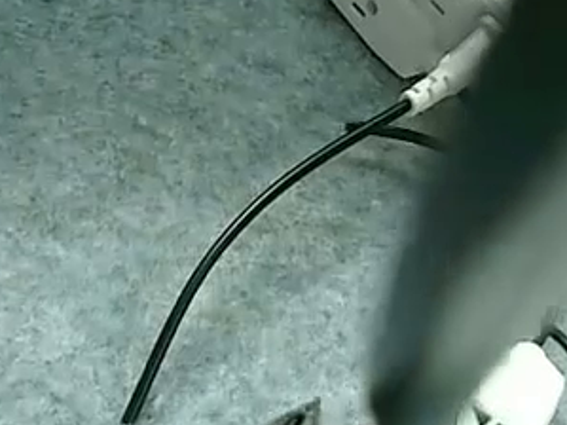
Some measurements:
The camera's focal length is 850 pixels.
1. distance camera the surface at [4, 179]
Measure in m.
0.250 meters
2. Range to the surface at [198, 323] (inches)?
9.4 inches
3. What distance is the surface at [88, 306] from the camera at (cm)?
23.3 centimeters
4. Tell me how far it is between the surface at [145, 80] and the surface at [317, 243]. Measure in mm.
77 millimeters
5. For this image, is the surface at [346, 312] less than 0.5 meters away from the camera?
yes
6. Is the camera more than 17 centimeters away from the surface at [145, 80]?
yes
